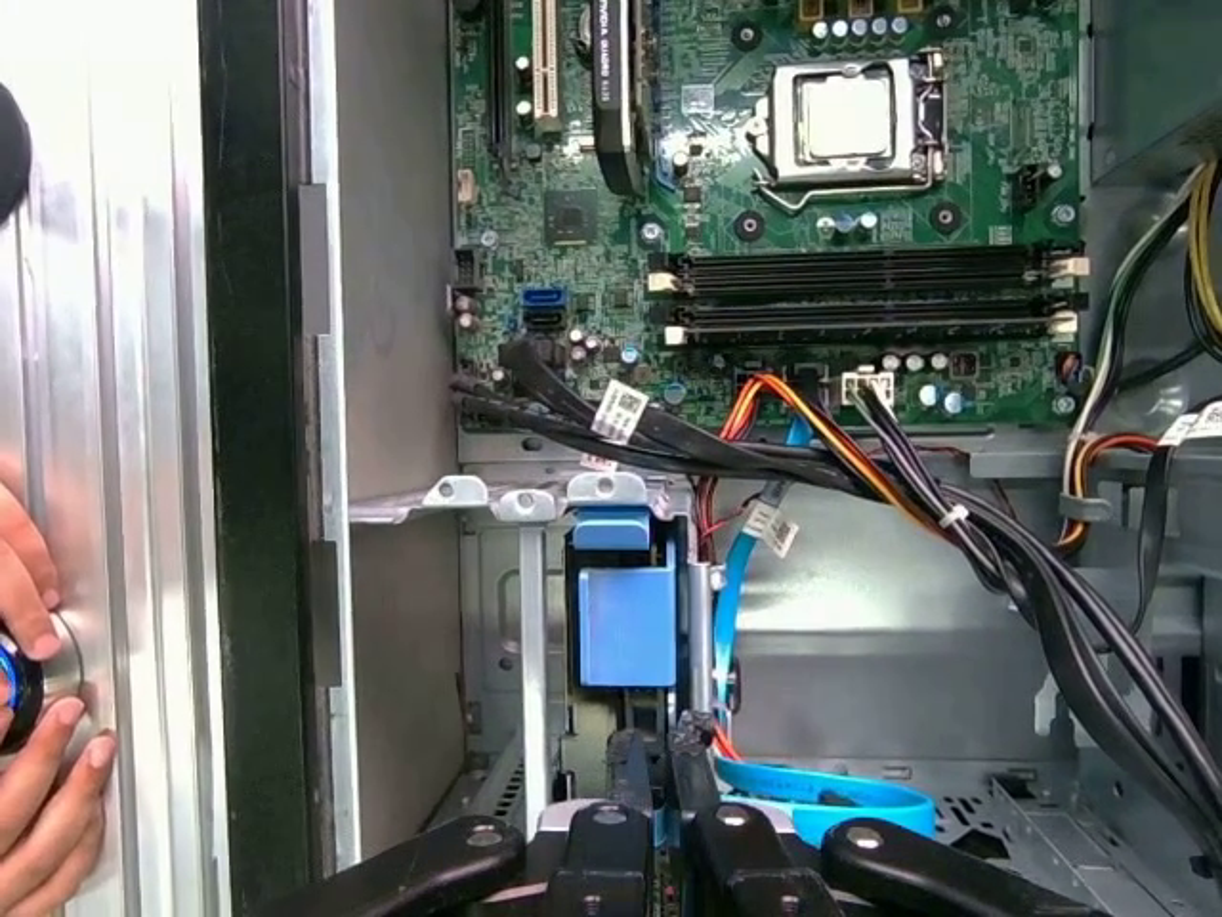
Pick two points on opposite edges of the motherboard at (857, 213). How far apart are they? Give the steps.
Real size: about 24.4 cm
Opposite edges: (455, 213), (1079, 213)
Size in the image = 1079 - 455 = 624 px
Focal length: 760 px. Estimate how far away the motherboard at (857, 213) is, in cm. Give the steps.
Distance from the camera = focal length * real size / size in the image = 760 * 24.4 / 624 = 29.7 cm
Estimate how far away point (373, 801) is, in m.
0.220
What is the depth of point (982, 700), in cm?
31.3
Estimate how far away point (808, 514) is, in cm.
31.8
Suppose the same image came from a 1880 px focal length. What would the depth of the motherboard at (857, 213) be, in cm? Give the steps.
Distance from the camera = focal length * real size / size in the image = 1880 * 24.4 / 624 = 73.5 cm
